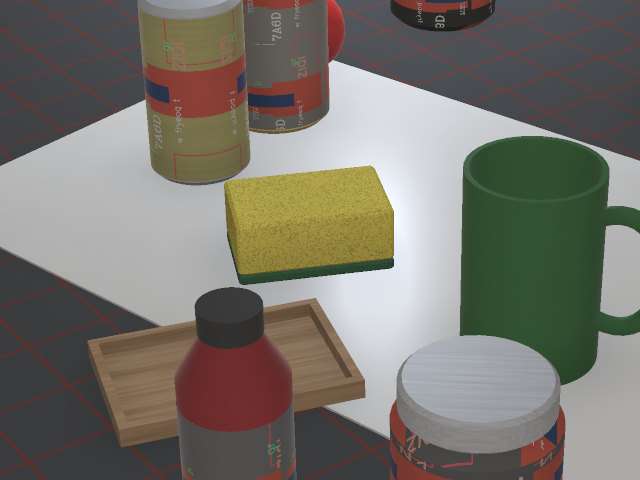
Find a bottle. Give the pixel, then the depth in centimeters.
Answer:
[234,394], 72.4 centimeters

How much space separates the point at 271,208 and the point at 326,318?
0.086m

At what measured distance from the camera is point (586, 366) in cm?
88.3

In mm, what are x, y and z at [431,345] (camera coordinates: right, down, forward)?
(45, 43, 677)

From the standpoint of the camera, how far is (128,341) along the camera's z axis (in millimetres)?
908

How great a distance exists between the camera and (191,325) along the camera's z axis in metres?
0.916

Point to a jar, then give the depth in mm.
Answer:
(477, 413), 635 mm

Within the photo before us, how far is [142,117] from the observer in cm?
117.4

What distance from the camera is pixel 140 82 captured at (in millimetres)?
1230

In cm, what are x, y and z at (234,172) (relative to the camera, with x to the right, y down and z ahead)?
(-5.6, -4.4, 108.5)

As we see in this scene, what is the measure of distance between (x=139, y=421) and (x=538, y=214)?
0.738ft

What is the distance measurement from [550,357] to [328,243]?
165 millimetres

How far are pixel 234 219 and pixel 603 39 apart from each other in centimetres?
43.6

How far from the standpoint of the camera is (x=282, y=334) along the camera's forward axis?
92.1 centimetres

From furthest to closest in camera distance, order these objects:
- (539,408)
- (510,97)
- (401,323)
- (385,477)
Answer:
(510,97) → (401,323) → (385,477) → (539,408)

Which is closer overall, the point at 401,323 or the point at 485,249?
the point at 485,249

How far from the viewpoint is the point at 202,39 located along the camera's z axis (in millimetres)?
1029

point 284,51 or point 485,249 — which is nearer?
point 485,249

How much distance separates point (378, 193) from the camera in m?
0.983
